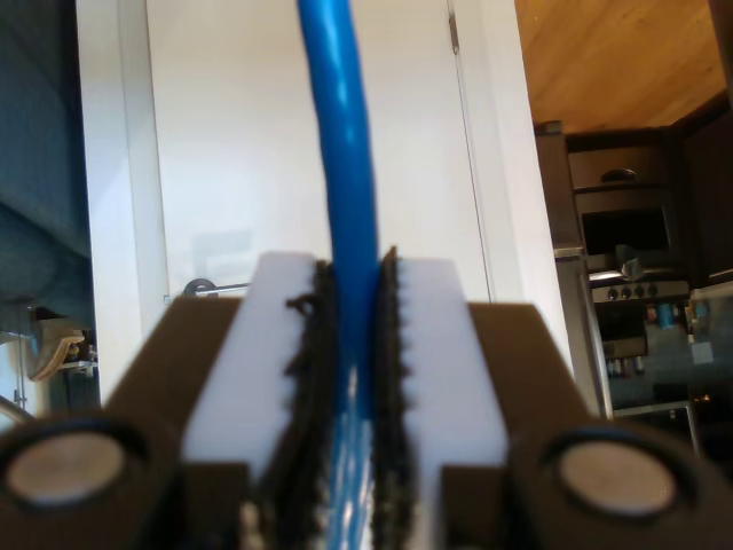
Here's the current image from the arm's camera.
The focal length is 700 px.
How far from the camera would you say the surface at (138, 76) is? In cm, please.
Roughly 155.1 cm.
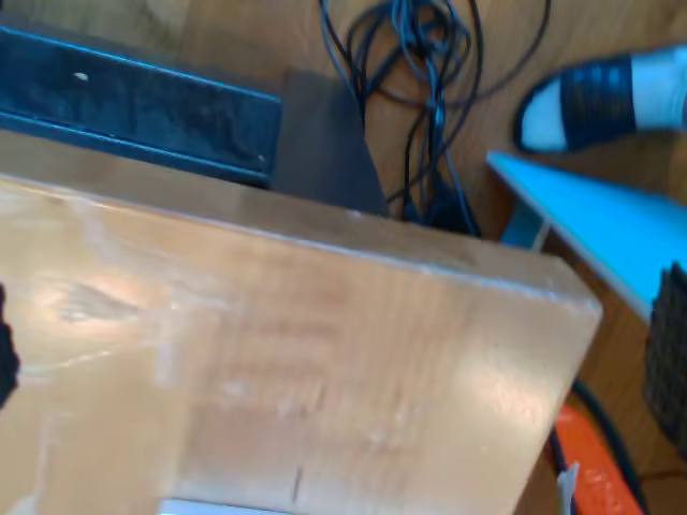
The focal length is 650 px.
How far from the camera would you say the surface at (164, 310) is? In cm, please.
Roughly 22.2 cm.
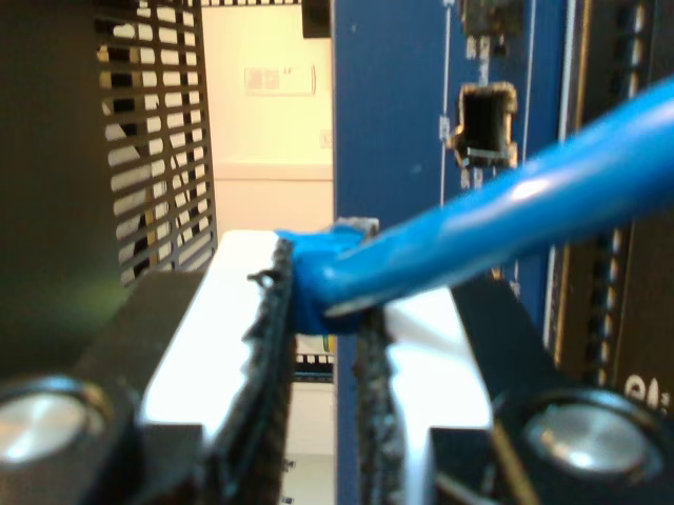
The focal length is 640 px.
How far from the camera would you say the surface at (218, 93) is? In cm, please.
Roughly 251.1 cm.
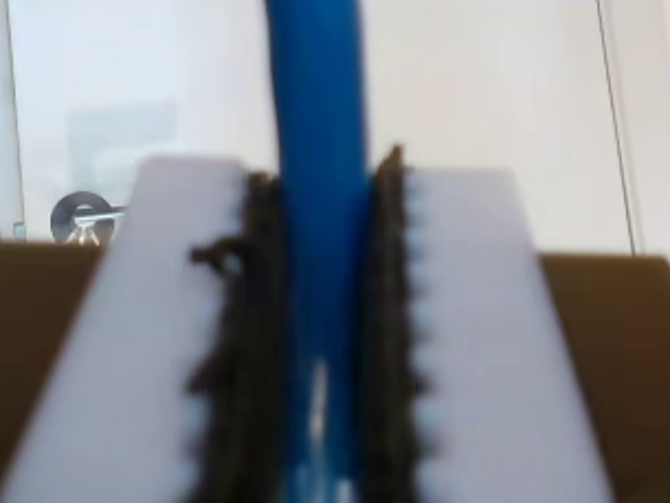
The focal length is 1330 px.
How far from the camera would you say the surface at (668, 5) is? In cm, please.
Roughly 165.6 cm.
